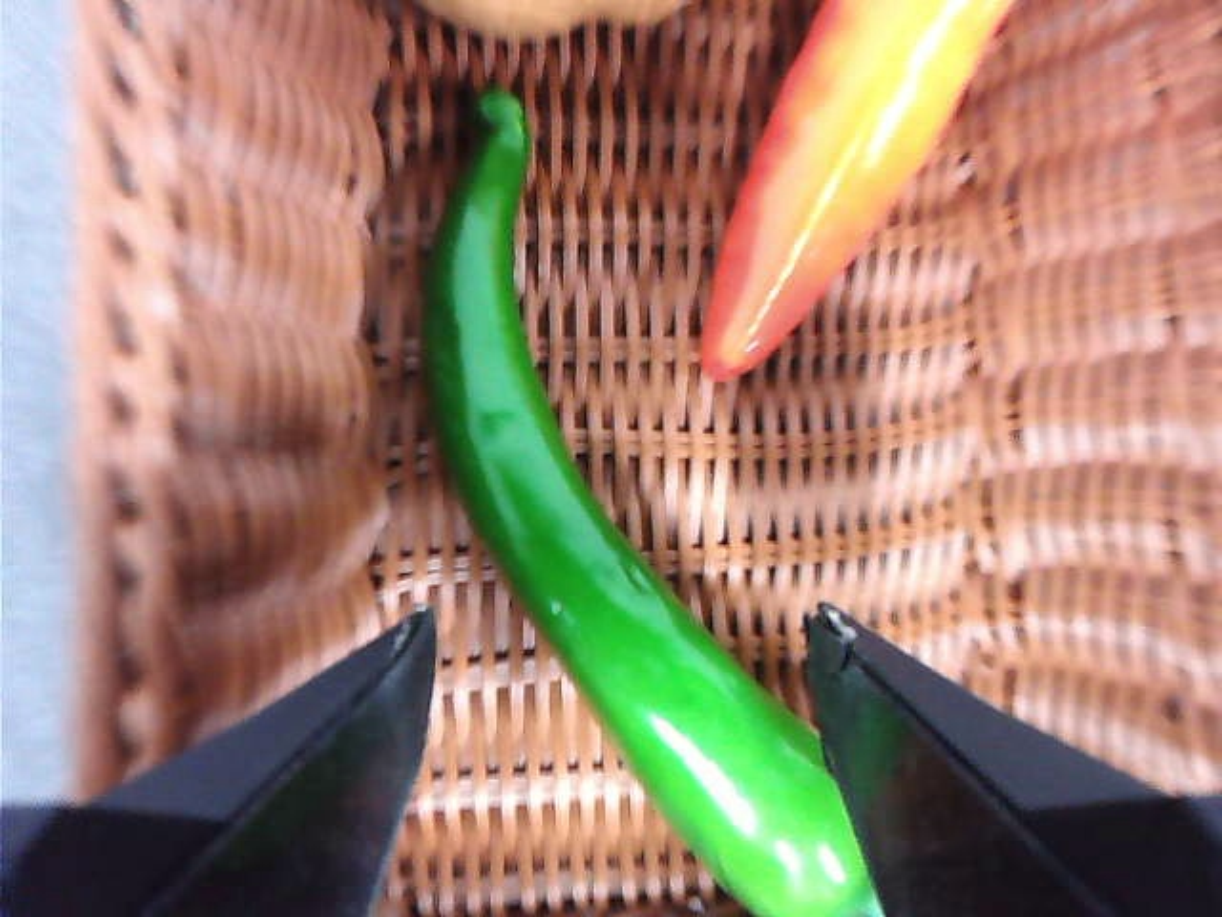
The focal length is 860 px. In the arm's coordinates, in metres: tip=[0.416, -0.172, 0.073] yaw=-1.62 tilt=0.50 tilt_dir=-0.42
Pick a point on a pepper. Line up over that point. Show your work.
Pepper: pixel (575, 554)
Where the gripper would land: (601, 624)
Gap right in the picture ≈ -0.004 m
Gap up in the picture ≈ 0.012 m
Picture right, in the arm's axes = (cos(yaw), sin(yaw)) = (cos(-1.62), sin(-1.62)) = (-0.049, -0.999)
Picture up, in the arm's axes = (-sin(yaw), cos(yaw)) = (0.999, -0.049)
Move = gap right × picture right + gap up × picture up = -0.004 × (-0.049, -0.999) + 0.012 × (0.999, -0.049) = (0.012, 0.003) m
Target = tip + move = (0.416, -0.172) + (0.012, 0.003) = (0.428, -0.169) m
Distance to move = √(0.012² + 0.003²) = 0.012 m
Lined up before moving (within 0.02 m)? 0.012 < 0.02, so yes
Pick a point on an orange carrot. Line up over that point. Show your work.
Orange carrot: pixel (841, 163)
Where the gripper would land: (601, 624)
Gap right in the picture ≈ 0.046 m
Gap up in the picture ≈ 0.086 m
Picture right, in the arm's axes = (cos(yaw), sin(yaw)) = (cos(-1.62), sin(-1.62)) = (-0.049, -0.999)
Picture up, in the arm's axes = (-sin(yaw), cos(yaw)) = (0.999, -0.049)
Move = gap right × picture right + gap up × picture up = 0.046 × (-0.049, -0.999) + 0.086 × (0.999, -0.049) = (0.084, -0.050) m
Target = tip + move = (0.416, -0.172) + (0.084, -0.050) = (0.500, -0.222) m
Distance to move = √(0.084² + (-0.050)²) = 0.098 m
Lined up before moving (within 0.02 m)? 0.098 ≥ 0.02, so no
